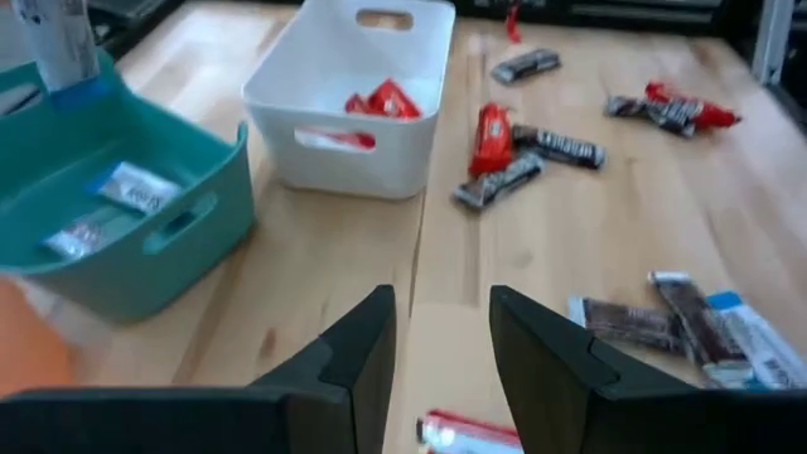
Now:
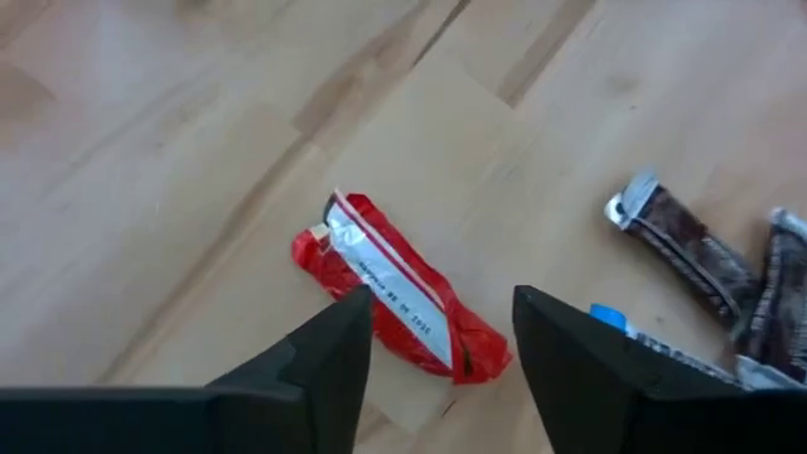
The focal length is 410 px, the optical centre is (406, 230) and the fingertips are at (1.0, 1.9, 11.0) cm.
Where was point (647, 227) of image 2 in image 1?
[597, 324]
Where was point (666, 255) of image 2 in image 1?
[620, 333]
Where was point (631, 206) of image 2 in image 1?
[579, 319]
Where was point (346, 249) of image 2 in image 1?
[448, 448]
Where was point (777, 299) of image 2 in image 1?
[691, 320]
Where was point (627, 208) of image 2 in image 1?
[578, 321]
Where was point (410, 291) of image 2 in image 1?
[502, 449]
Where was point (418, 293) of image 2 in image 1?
[507, 447]
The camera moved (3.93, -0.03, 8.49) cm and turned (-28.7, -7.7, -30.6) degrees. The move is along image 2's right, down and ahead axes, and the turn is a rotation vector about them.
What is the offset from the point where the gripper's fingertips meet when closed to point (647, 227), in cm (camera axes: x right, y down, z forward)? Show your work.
Match in image 1: (597, 324)
Lens distortion: small, but the shift is too small to rely on once the turn is undone
Depth ≈ 15.8 cm
Right of the camera = (x - centre x) * depth / focal length = (647 - 406) * 15.8 / 410 = 9.3 cm
Down from the camera = (y - centre y) * depth / focal length = (227 - 230) * 15.8 / 410 = -0.1 cm
Offset = (right, down, depth) - fingertips = (9.3, -0.1, 15.8) - (1.0, 1.9, 11.0) = (8.3, -2.0, 4.8) cm
Between the fingers? no
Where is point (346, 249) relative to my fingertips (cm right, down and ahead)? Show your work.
Match in image 1: (448, 448)
Lens distortion: small
With the camera's turn undone = (448, 448) rotated by (28.7, 7.7, 30.6) degrees = (441, 240)
Shift in x = 441 - 346 = 95 px
Pixels from centre = 441 - 406 = 35 px
Depth = (focal length * move right - pixels from centre * move ahead) / shift = (410 * 3.93 - 35 * 8.49) / 95 = (1611.3 - 297.15) / 95 = 1314.15 / 95 = 13.8 cm
Right of the camera = (x - centre x) * depth / focal length = (346 - 406) * 13.8 / 410 = -2.0 cm
Down from the camera = (y - centre y) * depth / focal length = (249 - 230) * 13.8 / 410 = 0.6 cm
Offset = (right, down, depth) - fingertips = (-2.0, 0.6, 13.8) - (1.0, 1.9, 11.0) = (-3.0, -1.3, 2.8) cm
Between the fingers? no
